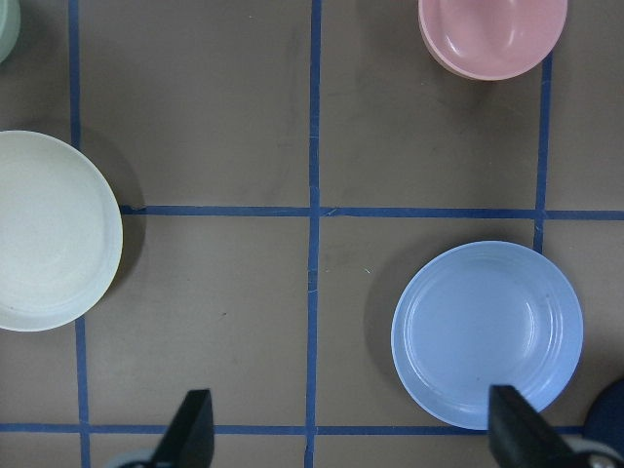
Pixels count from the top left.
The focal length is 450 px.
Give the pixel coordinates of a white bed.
The camera can't see the white bed from here.
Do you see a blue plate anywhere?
yes
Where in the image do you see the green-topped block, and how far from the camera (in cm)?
This photo doesn't show any green-topped block.
